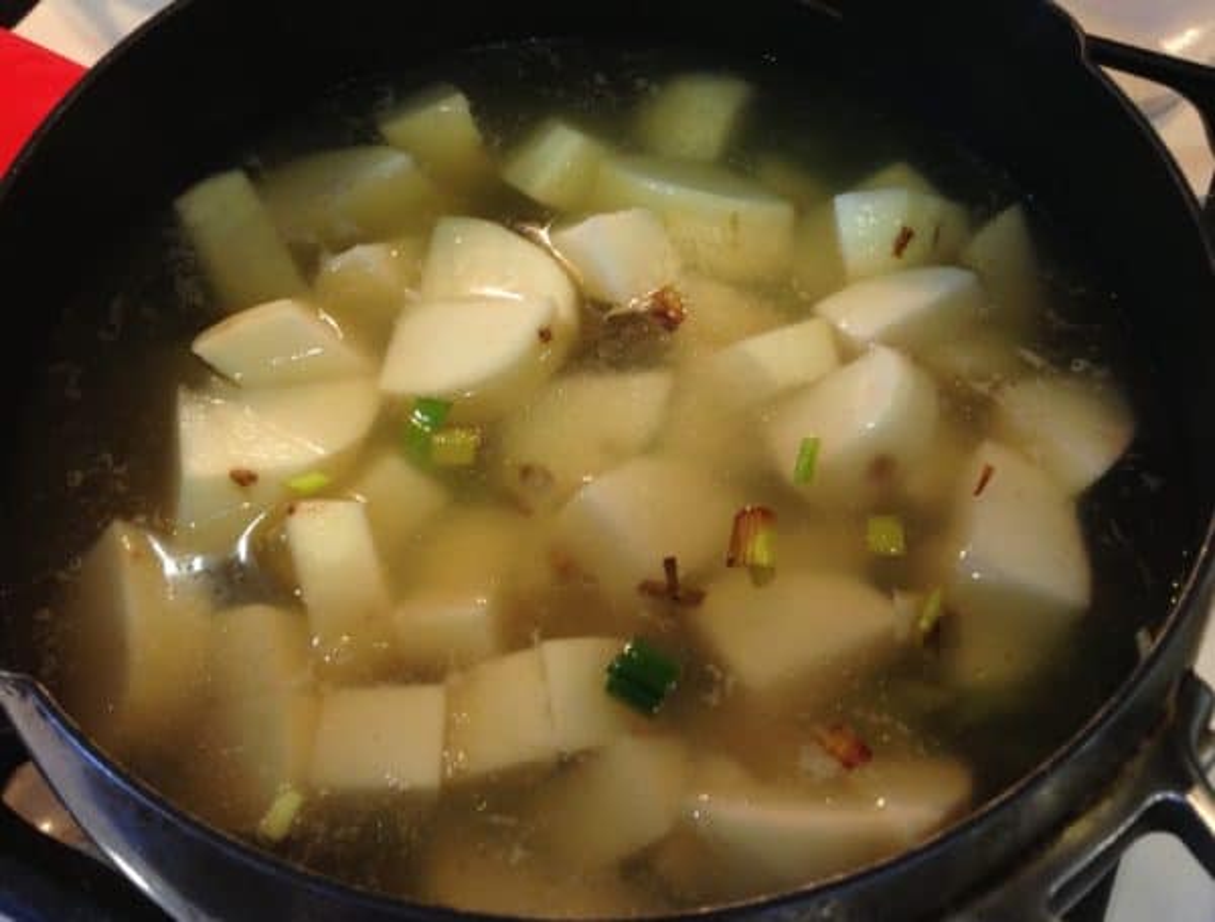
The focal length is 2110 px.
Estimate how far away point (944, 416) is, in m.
0.43
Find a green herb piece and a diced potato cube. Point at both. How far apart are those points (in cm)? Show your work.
Green herb piece: pixel (642, 677), depth ≈ 39.1 cm
Diced potato cube: pixel (1011, 568), depth ≈ 40.4 cm
Gap in the image plane ≈ 7.4 cm
Depth gap = 40.4 - 39.1 = 1.3 cm
Distance = √(gap in the image plane² + depth gap²) = √(7.4² + 1.3²) = 7.5 cm
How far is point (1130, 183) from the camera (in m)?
0.44
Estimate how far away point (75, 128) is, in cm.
43.4
